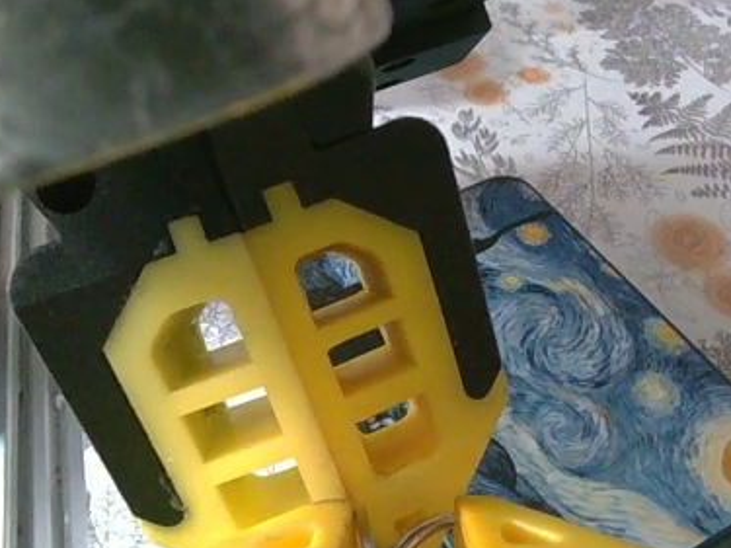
**Question:** What's the distance from my viewpoint to the spot at x=100, y=209? Reply in plain English.
**Answer:** The depth at the spot at x=100, y=209 is 8.5cm.

**Question:** I'd like the distance from the camera to the spot at x=184, y=508. Reply in plain English.
**Answer:** The distance between the camera and the spot at x=184, y=508 comes out to 9.7cm.

**Question:** Can you measure the spot at x=269, y=318 to the spot at x=310, y=431? Reply in plain English.
**Answer:** The spot at x=310, y=431 lies at a distance from the spot at x=269, y=318 of about 1.6cm.

**Question:** Can you measure the spot at x=184, y=508 to the spot at x=289, y=100? Reply in plain English.
**Answer:** The Euclidean distance from the spot at x=184, y=508 to the spot at x=289, y=100 measures 5.2cm.

**Question:** The spot at x=316, y=172 is less than 4cm from camera, true?
**Answer:** no

**Question:** Range to the spot at x=297, y=221? Reply in plain English.
**Answer:** The depth at the spot at x=297, y=221 is 8.8cm.

**Question:** If I'm looking through this camera, how far away is the spot at x=269, y=318? Reply in plain English.
**Answer:** The spot at x=269, y=318 has a depth from the camera of 9.1cm.

**Question:** what is distance of the spot at x=310, y=431 to the camera
Reply in plain English.
**Answer:** Along the camera's viewing axis, the spot at x=310, y=431 is 9.7cm out.

